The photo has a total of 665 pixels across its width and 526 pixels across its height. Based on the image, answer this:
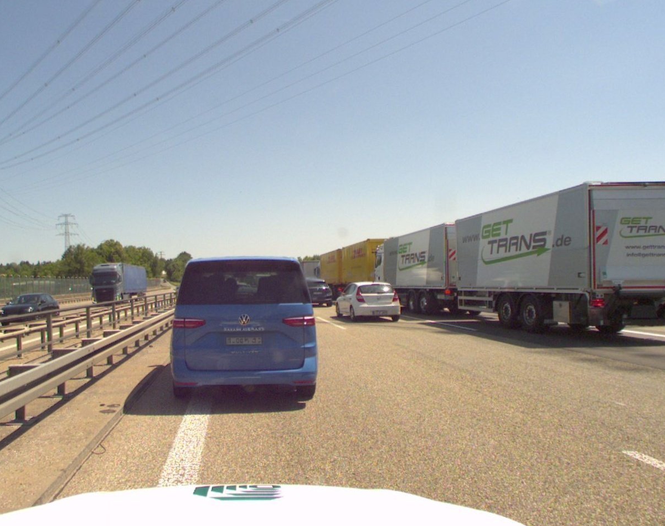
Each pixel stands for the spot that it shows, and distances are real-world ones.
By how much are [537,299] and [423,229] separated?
877 centimetres

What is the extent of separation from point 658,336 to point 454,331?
469 centimetres

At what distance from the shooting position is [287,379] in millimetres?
6341

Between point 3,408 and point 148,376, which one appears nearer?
point 3,408

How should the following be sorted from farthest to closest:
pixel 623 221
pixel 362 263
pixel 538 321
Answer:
pixel 362 263, pixel 538 321, pixel 623 221

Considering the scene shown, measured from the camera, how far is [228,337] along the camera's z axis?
6309mm

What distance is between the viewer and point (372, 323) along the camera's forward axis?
19334 mm

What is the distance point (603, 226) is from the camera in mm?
13523

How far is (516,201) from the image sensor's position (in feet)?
54.0

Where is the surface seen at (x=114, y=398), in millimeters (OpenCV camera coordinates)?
(-2740, 1686, 6315)

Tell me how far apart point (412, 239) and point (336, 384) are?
1792cm

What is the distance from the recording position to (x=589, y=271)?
1340 centimetres

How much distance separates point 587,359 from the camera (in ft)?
35.8

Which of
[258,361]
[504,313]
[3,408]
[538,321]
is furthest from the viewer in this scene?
[504,313]

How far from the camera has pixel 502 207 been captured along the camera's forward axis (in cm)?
1724

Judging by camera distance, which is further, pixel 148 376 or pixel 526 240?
pixel 526 240

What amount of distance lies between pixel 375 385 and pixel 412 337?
23.0ft

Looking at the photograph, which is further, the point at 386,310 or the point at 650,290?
the point at 386,310

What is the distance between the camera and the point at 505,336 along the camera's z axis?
15.0m

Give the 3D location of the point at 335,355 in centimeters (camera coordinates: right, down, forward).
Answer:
(-2, 188, 1126)

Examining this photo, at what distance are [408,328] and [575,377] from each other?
847cm

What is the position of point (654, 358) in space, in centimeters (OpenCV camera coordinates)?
(566, 174, 1102)

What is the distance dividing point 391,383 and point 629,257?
8.15 m
